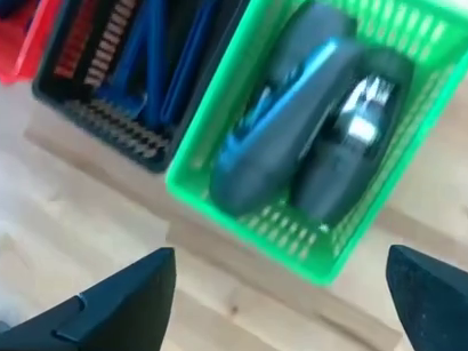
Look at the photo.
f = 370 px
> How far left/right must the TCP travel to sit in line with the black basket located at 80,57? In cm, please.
Looks like 13.2 cm left.
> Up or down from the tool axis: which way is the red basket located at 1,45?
Move the gripper up.
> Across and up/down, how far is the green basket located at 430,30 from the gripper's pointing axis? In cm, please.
Move 8.0 cm right and 7.3 cm up.
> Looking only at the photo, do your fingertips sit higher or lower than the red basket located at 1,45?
In the photo, the fingertips appear lower than the red basket located at 1,45.
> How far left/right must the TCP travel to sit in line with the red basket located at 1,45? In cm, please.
Looks like 20.5 cm left.
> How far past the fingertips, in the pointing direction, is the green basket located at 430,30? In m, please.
0.115 m ahead.
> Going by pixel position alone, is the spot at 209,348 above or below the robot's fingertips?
In the photo, the spot at 209,348 is below the robot's fingertips.
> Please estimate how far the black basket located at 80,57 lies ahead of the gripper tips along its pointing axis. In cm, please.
I'd say 17.8 cm.
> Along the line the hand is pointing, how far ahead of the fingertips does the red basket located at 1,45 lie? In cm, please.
Around 20.9 cm forward.
